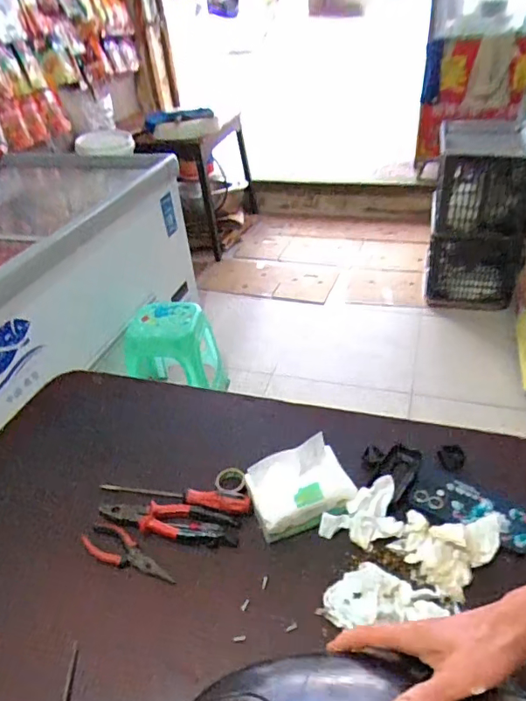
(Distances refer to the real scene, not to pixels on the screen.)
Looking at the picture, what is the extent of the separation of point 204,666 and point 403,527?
0.302 m

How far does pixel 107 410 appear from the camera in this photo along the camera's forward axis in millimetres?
922

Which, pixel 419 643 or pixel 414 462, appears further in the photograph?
pixel 414 462

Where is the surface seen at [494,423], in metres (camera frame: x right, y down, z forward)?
(0.925, 0.292, 1.968)

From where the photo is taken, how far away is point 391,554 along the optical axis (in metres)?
0.659

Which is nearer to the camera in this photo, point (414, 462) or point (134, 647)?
point (134, 647)

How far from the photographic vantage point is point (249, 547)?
69.3cm

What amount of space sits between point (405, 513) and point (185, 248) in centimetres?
176.7

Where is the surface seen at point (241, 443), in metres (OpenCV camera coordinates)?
(-0.040, 0.175, 0.926)

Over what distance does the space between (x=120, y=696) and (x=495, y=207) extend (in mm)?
2453

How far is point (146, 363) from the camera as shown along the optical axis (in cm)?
185.7

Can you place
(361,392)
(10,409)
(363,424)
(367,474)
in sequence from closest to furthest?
(367,474) < (363,424) < (10,409) < (361,392)

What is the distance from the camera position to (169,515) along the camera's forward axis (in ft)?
2.367

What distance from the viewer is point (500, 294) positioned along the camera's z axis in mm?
2494

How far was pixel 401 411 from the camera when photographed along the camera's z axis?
1998 mm

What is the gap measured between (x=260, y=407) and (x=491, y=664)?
583 millimetres

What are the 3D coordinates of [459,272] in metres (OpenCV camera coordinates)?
(0.960, -0.383, 2.406)

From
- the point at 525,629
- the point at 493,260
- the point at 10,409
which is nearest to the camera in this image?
the point at 525,629

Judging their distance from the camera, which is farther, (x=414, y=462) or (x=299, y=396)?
(x=299, y=396)

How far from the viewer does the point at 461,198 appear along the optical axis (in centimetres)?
230.9

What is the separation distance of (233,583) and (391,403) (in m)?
1.463

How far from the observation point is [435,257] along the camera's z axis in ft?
7.711

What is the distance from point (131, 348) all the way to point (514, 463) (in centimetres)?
137.2
